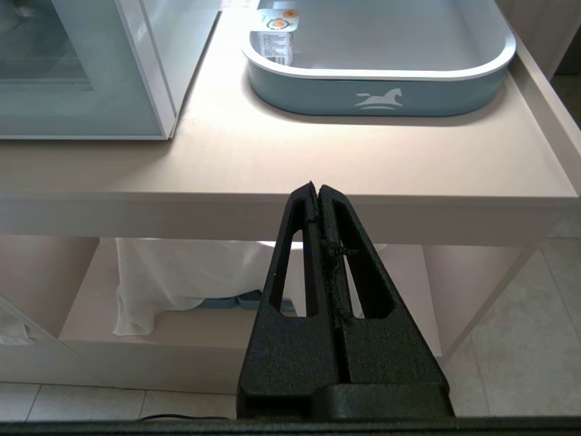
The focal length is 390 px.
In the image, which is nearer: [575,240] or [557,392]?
[557,392]

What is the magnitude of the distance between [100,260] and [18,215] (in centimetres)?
51.2

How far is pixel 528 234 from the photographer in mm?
464

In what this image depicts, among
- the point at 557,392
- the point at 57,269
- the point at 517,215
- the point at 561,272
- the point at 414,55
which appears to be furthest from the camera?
the point at 561,272

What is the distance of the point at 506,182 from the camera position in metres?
0.419

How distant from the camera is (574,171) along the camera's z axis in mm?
414

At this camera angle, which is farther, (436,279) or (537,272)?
(537,272)

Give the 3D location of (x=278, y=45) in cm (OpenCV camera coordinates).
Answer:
(-1.7, -23.0, 52.4)

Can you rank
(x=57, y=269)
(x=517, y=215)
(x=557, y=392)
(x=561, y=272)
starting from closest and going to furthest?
(x=517, y=215) → (x=57, y=269) → (x=557, y=392) → (x=561, y=272)

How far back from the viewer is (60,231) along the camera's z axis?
50.5 centimetres

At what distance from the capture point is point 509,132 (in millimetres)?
468

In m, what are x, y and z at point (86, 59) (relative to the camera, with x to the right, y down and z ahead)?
(-0.201, -0.156, 0.384)

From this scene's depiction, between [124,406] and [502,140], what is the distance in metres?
1.178

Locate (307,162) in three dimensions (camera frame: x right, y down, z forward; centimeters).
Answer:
(1.8, -6.2, 44.5)

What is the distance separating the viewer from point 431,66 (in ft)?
1.820

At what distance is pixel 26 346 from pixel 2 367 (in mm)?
256

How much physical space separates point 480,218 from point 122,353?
2.661ft

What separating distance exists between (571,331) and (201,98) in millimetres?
1317

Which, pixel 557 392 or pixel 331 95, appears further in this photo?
pixel 557 392

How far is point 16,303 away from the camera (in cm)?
72.4

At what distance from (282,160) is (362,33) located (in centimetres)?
30.3

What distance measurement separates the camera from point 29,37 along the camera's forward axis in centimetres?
37.2

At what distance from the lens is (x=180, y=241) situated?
0.701m
